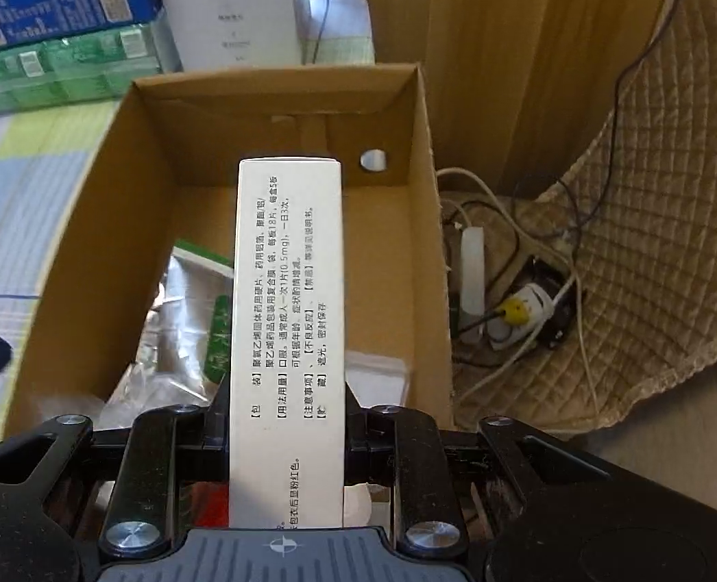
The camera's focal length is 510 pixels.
the cardboard box at (x=277, y=92) depth from viewpoint ... 346 millimetres
the cardboard box at (x=277, y=92) ↔ the quilted chair at (x=696, y=174) distance ... 504 millimetres
distance from camera to the quilted chair at (x=696, y=174) ... 522 millimetres
the white medicine box at (x=288, y=311) distance to camera ... 100 millimetres
depth to the surface at (x=423, y=475) ... 76 millimetres
farther item, the surface at (x=568, y=226) vs the surface at (x=75, y=228) ... The surface at (x=568, y=226)
